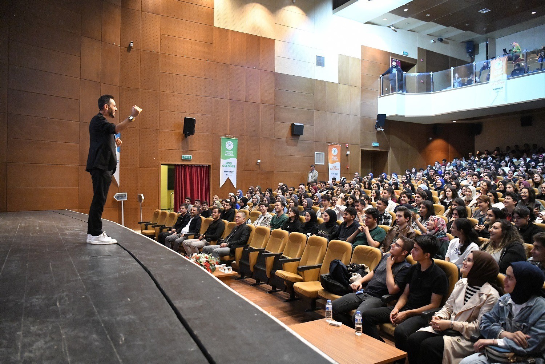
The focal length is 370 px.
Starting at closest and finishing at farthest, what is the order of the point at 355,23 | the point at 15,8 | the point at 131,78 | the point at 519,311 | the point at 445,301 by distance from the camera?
1. the point at 519,311
2. the point at 445,301
3. the point at 15,8
4. the point at 131,78
5. the point at 355,23

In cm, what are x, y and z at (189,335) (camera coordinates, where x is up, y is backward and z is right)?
(-50, -120, -27)

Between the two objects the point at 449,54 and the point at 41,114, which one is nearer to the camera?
the point at 41,114

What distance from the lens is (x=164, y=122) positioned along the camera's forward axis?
10.1 meters

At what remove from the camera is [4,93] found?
7.29 metres

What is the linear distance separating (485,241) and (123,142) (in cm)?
874

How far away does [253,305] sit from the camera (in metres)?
1.44

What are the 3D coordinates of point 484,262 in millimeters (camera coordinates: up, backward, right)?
(-517, -2350, 1358)

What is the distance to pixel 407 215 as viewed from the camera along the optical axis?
3.72 m

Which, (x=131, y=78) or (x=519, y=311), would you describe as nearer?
(x=519, y=311)

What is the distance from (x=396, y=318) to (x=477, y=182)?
579cm

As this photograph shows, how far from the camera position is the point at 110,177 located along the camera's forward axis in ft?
9.13

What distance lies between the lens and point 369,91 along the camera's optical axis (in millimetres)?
14352

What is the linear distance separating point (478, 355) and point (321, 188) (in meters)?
8.30

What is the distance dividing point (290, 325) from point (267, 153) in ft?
30.3

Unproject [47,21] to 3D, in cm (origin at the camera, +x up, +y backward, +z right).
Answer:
(344, -788, -483)

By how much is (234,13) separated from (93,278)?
1110 centimetres

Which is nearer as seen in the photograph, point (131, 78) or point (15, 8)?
point (15, 8)

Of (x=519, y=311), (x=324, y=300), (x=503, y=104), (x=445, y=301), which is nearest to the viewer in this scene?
(x=519, y=311)

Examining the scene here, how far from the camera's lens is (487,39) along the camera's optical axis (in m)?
16.1

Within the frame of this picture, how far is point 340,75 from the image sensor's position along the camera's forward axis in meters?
13.5

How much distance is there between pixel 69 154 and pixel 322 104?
8.25 metres

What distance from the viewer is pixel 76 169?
8.46 meters
